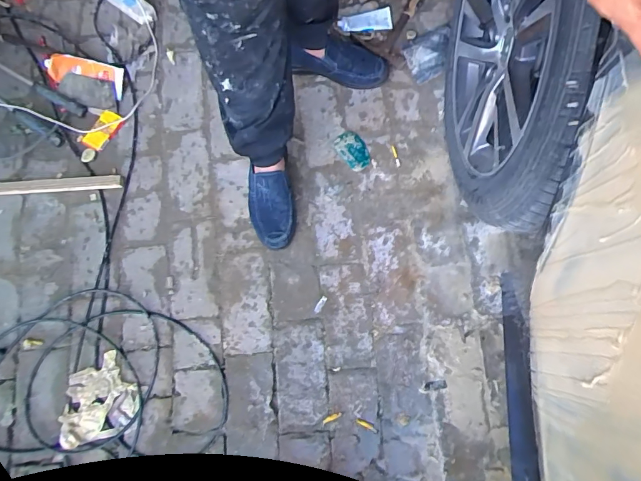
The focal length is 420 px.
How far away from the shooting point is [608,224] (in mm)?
340

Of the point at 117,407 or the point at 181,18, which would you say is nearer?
the point at 117,407

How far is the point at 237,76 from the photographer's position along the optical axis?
0.676m

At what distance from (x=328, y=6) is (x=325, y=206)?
43.1cm

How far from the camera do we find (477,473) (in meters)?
0.821

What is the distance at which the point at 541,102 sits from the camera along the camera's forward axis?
1.743 ft

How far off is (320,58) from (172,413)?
84.7cm

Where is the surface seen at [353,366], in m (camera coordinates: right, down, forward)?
(0.070, 0.270, 0.885)

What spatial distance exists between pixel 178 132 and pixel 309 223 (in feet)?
1.275

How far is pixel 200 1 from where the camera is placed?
1.829 ft

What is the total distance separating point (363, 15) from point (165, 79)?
20.50 inches

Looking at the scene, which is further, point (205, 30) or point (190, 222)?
point (190, 222)

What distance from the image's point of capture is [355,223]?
37.55 inches

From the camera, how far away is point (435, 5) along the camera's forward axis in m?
1.073

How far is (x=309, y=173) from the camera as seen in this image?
987mm

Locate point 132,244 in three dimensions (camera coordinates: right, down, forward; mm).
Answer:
(-426, 9, 940)

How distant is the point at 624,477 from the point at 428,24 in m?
1.036

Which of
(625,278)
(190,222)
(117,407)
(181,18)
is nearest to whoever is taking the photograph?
(625,278)

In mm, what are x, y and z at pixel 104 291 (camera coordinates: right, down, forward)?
(-462, 109, 885)

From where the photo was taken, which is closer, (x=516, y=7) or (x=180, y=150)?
(x=516, y=7)

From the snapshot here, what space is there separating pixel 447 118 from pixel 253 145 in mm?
465

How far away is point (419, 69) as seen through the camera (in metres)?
1.029

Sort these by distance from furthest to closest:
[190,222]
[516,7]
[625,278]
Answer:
1. [190,222]
2. [516,7]
3. [625,278]
